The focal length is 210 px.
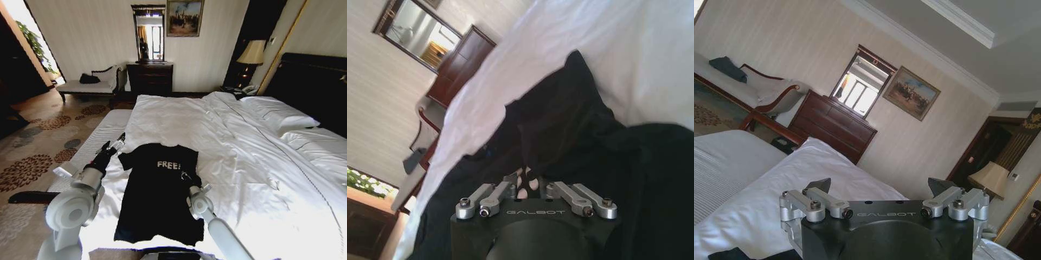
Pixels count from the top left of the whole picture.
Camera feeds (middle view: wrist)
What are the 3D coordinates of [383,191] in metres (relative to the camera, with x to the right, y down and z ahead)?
(-2.780, 1.237, 4.353)

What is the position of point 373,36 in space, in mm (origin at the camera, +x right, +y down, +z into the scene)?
(-1986, -1322, 2910)

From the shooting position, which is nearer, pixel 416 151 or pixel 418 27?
pixel 418 27

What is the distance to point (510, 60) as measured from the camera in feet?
2.390

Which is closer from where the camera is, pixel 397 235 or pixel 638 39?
pixel 638 39

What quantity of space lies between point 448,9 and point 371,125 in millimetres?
2195

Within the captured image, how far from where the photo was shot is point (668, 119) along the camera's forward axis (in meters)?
0.167

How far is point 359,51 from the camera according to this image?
296.3 centimetres

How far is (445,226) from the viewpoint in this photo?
40.0 cm

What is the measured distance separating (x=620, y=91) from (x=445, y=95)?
9.793ft

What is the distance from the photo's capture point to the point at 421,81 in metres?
3.263

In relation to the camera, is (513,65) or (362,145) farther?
(362,145)

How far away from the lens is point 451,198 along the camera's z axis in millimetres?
437

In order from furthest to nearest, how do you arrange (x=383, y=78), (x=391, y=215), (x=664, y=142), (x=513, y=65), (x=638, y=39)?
(x=391, y=215) → (x=383, y=78) → (x=513, y=65) → (x=638, y=39) → (x=664, y=142)

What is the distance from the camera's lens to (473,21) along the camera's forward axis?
9.869ft

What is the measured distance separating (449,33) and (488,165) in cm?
310.6

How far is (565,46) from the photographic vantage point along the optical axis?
0.428 metres

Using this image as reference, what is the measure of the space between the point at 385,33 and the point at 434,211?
3.279 meters

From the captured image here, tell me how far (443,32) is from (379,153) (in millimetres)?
2325

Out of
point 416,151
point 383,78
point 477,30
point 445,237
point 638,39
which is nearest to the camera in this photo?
point 638,39

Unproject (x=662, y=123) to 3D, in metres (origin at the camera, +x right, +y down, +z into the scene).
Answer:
(0.111, -0.006, 0.162)

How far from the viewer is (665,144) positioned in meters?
0.154

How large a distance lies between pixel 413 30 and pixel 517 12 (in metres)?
1.467
